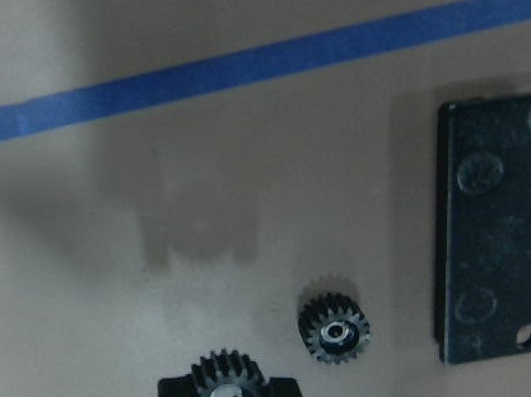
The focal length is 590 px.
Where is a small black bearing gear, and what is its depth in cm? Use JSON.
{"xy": [335, 331], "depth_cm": 19.6}
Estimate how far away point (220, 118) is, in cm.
17.6
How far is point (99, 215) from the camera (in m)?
0.183
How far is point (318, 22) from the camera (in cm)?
16.9
